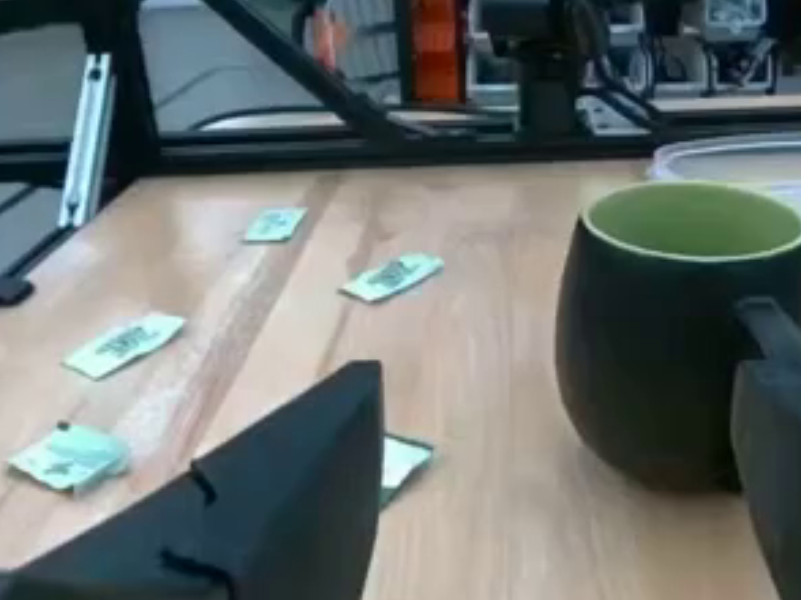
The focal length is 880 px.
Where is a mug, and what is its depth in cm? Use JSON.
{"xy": [657, 271], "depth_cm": 30.0}
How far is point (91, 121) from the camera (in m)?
0.69
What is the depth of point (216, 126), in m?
0.85
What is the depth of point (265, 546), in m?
0.06
